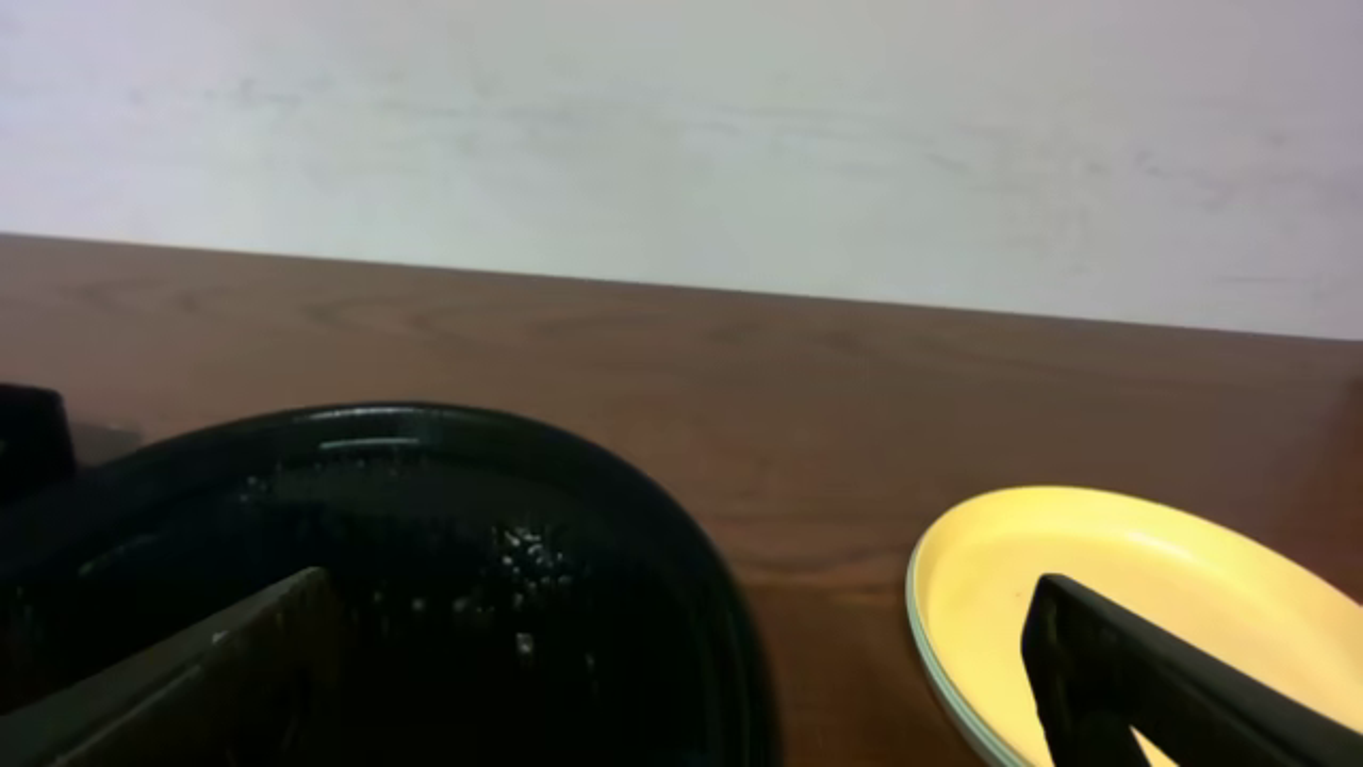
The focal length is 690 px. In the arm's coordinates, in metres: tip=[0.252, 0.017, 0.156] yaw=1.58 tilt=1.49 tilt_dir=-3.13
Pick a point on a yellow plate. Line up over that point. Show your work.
Yellow plate: pixel (1223, 593)
Where the gripper would land: below the picture
Offset right in the picture ~ 0.254 m
Offset up in the picture ~ 0.164 m
Picture right, in the arm's axes = (cos(yaw), sin(yaw)) = (cos(1.58), sin(1.58)) = (-0.009, 1.000)
Picture up, in the arm's axes = (-sin(yaw), cos(yaw)) = (-1.000, -0.009)
Move = offset right * picture right + offset up * picture up = 0.254 * (-0.009, 1.000) + 0.164 * (-1.000, -0.009) = (-0.166, 0.253) m
Target = tip + move = (0.252, 0.017) + (-0.166, 0.253) = (0.086, 0.270) m
Length of the move = sqrt((-0.166)**2 + 0.253**2) = 0.303 m
Already lined up (within 0.02 m)? 0.303 >= 0.02, so no
